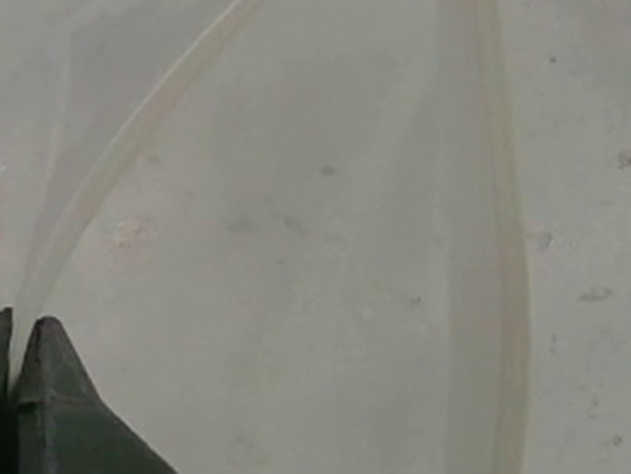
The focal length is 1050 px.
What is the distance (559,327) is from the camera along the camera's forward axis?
363mm

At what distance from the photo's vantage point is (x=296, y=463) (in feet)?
1.138

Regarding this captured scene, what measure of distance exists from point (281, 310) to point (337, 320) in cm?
1.8

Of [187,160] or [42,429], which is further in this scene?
[187,160]

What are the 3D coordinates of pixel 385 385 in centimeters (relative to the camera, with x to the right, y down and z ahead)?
(2.0, 4.8, 35.3)

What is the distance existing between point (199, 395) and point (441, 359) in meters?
0.078

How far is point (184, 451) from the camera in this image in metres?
0.342

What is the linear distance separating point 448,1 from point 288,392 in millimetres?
140

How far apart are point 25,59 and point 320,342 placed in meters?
0.136

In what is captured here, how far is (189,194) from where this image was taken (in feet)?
1.144

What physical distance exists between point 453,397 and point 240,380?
0.222 ft

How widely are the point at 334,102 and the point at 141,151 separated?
0.216 feet

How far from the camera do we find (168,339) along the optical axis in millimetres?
344

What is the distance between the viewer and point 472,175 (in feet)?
1.189

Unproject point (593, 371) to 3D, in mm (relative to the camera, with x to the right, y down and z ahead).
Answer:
(84, 42, 363)

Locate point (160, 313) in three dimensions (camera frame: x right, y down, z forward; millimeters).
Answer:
(-51, 25, 344)

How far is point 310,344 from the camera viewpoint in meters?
0.350

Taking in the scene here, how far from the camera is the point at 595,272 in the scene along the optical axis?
0.366 metres

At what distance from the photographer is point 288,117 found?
0.356 m
